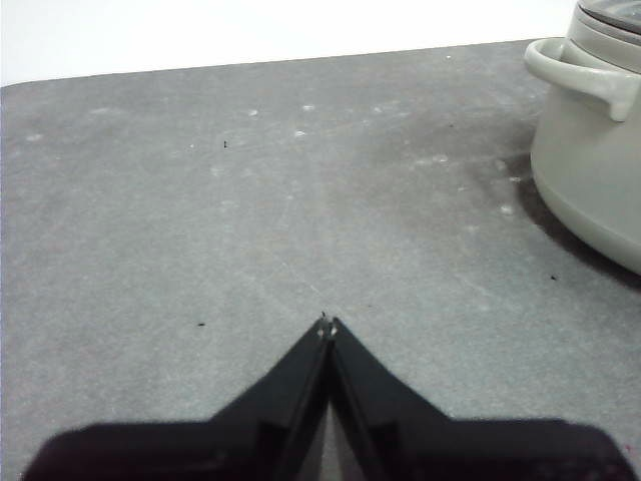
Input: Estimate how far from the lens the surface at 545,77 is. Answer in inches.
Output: Approximately 9.7 in.
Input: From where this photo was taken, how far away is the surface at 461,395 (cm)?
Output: About 22.6 cm.
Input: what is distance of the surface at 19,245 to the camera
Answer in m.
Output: The camera is 0.339 m from the surface at 19,245.
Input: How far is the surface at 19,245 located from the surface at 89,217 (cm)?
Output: I get 5.1 cm.
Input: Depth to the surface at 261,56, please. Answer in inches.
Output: Roughly 27.1 in.
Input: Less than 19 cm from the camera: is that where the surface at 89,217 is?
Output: No.
